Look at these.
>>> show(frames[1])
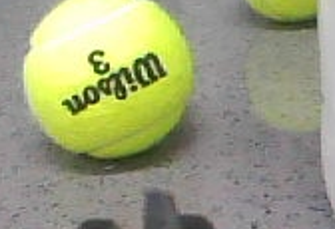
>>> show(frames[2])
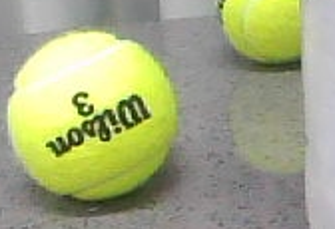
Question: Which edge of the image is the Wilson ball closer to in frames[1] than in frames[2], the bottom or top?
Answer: Top.

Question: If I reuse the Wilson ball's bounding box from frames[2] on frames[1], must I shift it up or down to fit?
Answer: Up.

